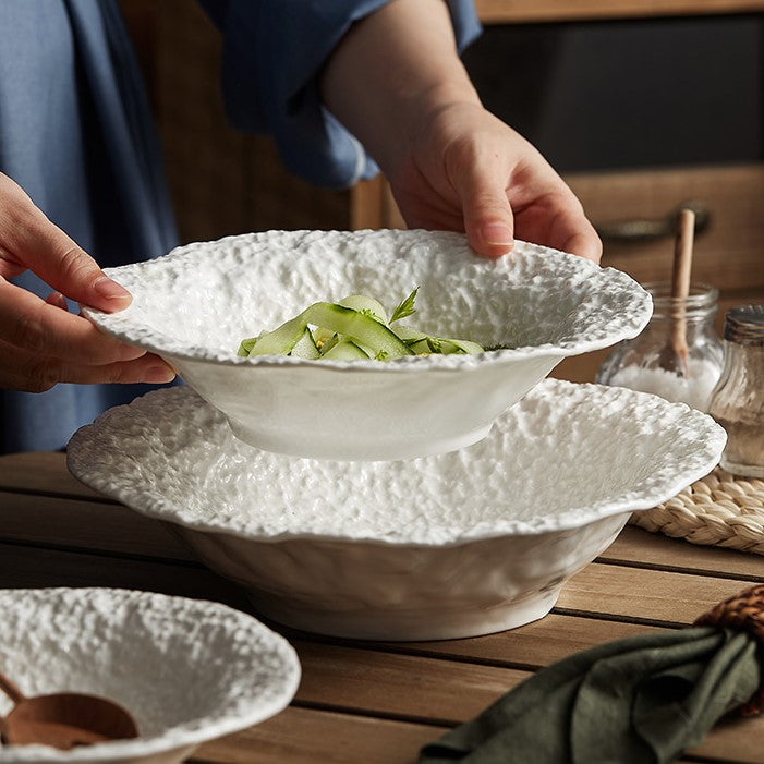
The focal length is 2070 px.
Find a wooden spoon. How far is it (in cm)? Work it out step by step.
Pixel: (680, 295)
Edges: (674, 372), (687, 208)
Size in pixels = √((687 - 674)² + (372 - 208)²) = 165 px
Actual size ≈ 8.9 cm
Distance from the camera = focal length · actual size / size in pixels = 2070 · 8.9 / 165 = 111.7 cm
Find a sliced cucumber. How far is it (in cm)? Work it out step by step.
Pixel: (353, 334)
Edges: (242, 340), (475, 342)
Size in pixels = √((475 - 242)² + (342 - 340)²) = 233 px
Actual size ≈ 10.5 cm
Distance from the camera = focal length · actual size / size in pixels = 2070 · 10.5 / 233 = 93.3 cm
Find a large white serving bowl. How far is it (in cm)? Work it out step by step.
Pixel: (405, 510)
Edges: (79, 477), (716, 461)
Size in pixels = √((716 - 79)² + (477 - 461)²) = 637 px
Actual size ≈ 28.9 cm
Distance from the camera = focal length · actual size / size in pixels = 2070 · 28.9 / 637 = 93.9 cm
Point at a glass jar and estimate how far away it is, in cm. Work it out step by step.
Pixel: (657, 349)
Edges: (638, 389), (718, 293)
Size in pixels = √((718 - 638)² + (389 - 293)²) = 125 px
Actual size ≈ 6.9 cm
Distance from the camera = focal length · actual size / size in pixels = 2070 · 6.9 / 125 = 114.3 cm
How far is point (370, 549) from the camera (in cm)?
83.7
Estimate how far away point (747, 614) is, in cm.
83.7
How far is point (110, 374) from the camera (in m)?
0.94
